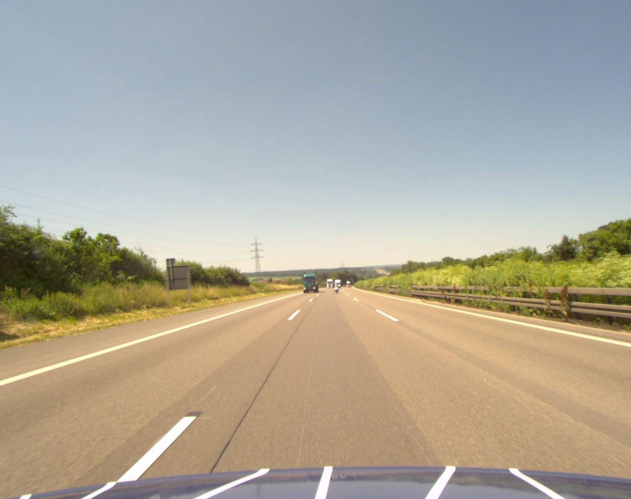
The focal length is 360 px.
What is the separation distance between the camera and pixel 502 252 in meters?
74.0

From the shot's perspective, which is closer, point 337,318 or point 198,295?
point 337,318

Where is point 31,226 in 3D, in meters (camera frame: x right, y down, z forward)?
(-15.66, -1.15, 20.92)

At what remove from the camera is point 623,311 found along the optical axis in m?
9.04

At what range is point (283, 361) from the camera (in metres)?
7.75

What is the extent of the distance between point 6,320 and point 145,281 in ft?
49.5

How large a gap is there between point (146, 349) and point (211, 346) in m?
1.74

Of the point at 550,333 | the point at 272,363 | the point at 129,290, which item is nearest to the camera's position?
the point at 272,363

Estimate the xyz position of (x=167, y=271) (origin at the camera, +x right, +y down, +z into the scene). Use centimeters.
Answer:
(-1369, 222, 3424)

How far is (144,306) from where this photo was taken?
25.3 meters

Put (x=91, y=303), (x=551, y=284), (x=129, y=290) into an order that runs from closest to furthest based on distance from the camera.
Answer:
(x=551, y=284) < (x=91, y=303) < (x=129, y=290)

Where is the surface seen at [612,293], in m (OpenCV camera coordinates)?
(8.34, 1.24, 9.74)

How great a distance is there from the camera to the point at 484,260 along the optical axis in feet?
256

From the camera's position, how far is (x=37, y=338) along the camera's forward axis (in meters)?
13.0

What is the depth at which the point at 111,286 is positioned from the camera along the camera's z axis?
79.5ft

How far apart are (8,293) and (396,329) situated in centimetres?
1779

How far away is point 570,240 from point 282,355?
5565 cm

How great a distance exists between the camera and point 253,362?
25.3 ft

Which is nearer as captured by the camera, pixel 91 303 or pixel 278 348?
pixel 278 348

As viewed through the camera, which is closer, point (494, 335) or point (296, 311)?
point (494, 335)

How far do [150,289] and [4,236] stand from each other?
10.3 m

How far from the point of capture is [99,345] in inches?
440

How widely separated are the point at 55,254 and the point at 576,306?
88.4 feet
